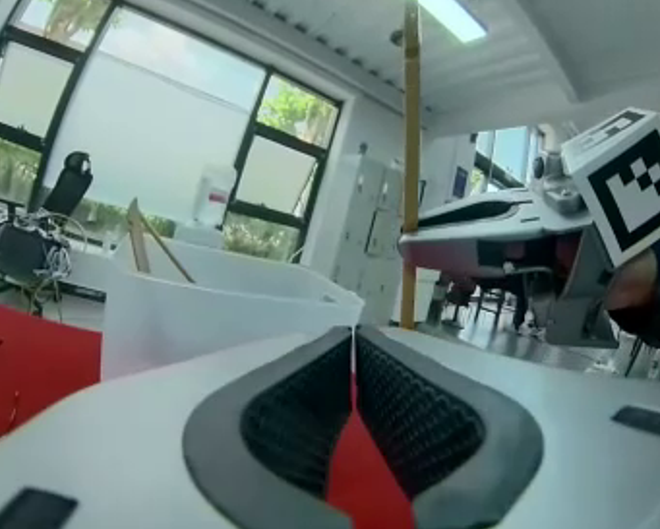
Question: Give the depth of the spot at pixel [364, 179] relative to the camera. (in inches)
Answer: about 106.6 inches

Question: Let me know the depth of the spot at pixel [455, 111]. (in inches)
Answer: about 121.3 inches

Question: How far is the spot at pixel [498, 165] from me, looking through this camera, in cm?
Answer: about 500.8 centimeters

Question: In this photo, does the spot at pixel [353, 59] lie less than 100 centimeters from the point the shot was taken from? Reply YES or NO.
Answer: NO

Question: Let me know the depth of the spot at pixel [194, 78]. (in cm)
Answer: about 235.8 centimeters

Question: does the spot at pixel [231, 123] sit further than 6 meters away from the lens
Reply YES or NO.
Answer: NO

